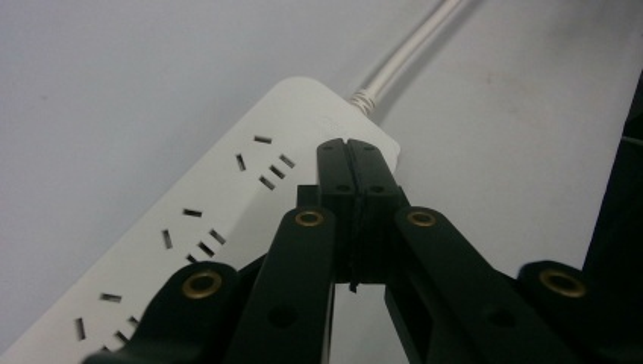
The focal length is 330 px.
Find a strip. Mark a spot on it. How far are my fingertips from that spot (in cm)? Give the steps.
Where the fingertips would meet: pixel (336, 167), depth: about 10.8 cm
Strip: pixel (228, 197), depth: about 13.6 cm
Forward = object depth - fingertip depth = 13.6 - 10.8 = 2.8 cm
Right of the fingertips: about -4.3 cm
Down from the fingertips: about 1.1 cm
Total distance = sqrt(forward^2 + right^2 + down^2) = sqrt(2.8^2 + (-4.3)^2 + 1.1^2) = 5.2 cm
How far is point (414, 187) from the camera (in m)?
0.177
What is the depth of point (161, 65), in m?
0.184
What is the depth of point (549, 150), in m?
0.190
